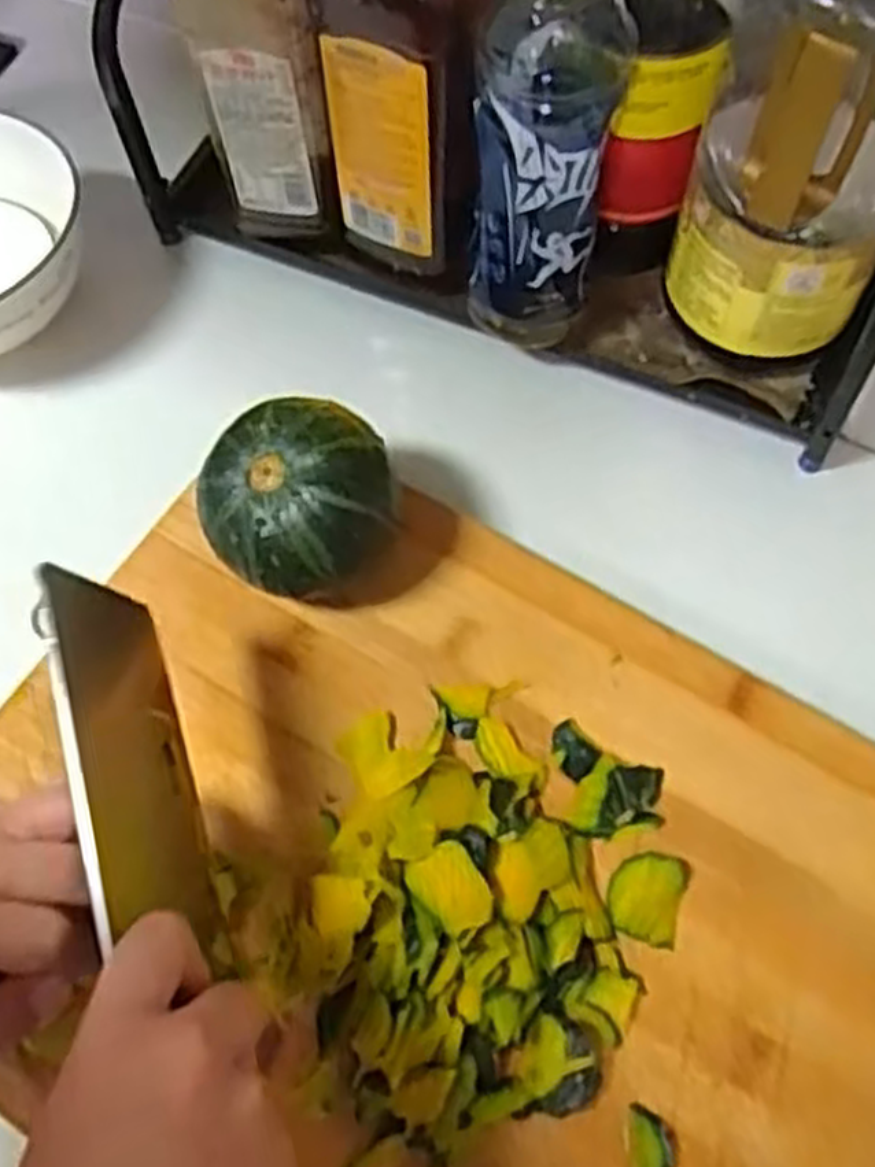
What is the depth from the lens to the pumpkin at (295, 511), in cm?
49.2
